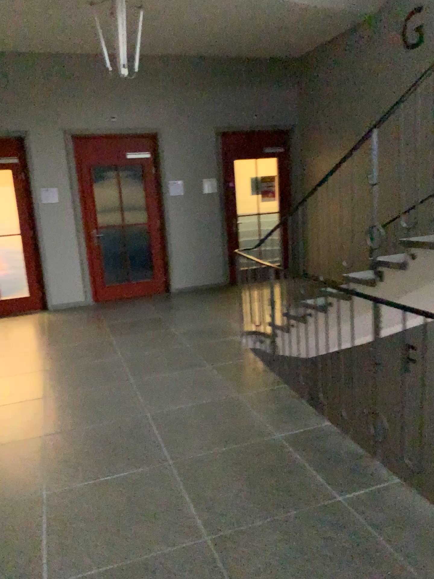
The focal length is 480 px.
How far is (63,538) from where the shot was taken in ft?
7.17

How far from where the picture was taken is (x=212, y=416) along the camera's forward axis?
3285mm

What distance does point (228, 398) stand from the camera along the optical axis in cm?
356

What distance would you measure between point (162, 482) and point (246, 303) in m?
2.24

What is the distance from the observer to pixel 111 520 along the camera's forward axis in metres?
2.28

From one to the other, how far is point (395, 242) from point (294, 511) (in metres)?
1.91

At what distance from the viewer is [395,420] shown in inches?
98.1

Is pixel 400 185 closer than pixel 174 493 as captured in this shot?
No

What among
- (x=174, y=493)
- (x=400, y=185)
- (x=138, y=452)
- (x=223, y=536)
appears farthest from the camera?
(x=400, y=185)

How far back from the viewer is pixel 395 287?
133 inches

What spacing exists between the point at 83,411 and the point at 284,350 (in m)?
1.80

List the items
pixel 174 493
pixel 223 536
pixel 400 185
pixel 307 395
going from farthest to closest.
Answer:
pixel 307 395 → pixel 400 185 → pixel 174 493 → pixel 223 536

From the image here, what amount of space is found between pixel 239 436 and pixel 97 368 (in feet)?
5.97

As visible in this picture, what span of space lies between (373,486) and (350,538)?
0.39 meters

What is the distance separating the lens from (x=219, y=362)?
14.2 feet

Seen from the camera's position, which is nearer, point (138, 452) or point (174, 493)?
point (174, 493)

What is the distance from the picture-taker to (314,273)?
4.22 metres

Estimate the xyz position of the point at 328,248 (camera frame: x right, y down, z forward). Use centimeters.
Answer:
(92, -28, 396)

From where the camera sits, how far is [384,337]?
8.29 ft

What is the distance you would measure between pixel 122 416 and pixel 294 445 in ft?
4.03

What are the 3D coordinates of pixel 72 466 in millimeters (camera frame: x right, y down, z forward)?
(-827, 1051, 2777)

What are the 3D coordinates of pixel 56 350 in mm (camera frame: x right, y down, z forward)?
(-1630, 689, 4930)

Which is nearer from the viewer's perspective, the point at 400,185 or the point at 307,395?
the point at 400,185
